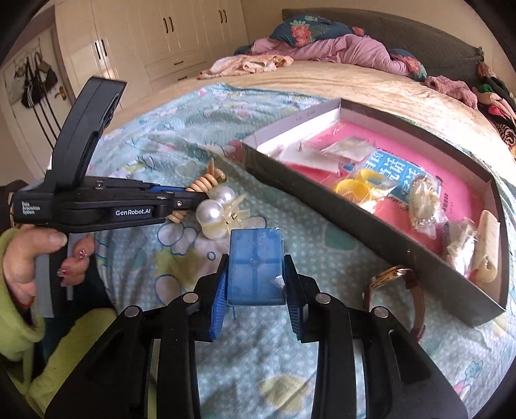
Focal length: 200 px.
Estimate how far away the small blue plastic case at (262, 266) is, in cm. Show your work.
Actual size ≈ 2.9 cm
Endpoints: (228, 267), (283, 266)
Size in the image = √((283 - 228)² + (267 - 266)²) = 55 px
Depth = focal length · actual size / size in the image = 200 · 2.9 / 55 = 10.5 cm
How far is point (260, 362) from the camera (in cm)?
9.9
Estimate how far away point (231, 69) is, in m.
0.844
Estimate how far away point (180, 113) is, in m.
0.439
